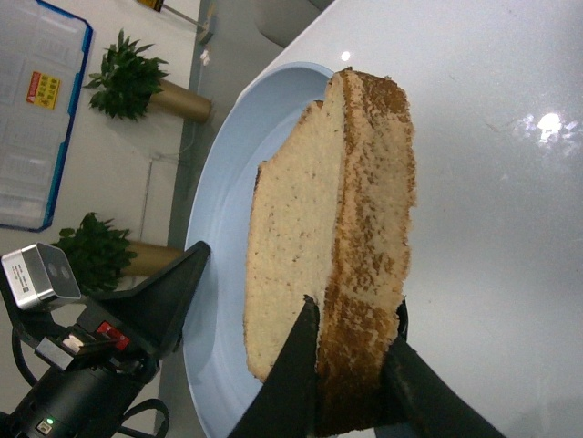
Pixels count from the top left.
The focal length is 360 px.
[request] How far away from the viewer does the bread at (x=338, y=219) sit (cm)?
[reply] 8 cm
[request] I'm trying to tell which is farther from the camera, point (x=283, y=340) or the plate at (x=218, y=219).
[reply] the plate at (x=218, y=219)
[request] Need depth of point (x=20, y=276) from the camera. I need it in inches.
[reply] 9 in
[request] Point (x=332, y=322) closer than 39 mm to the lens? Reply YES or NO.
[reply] NO
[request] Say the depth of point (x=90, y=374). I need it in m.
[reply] 0.23 m
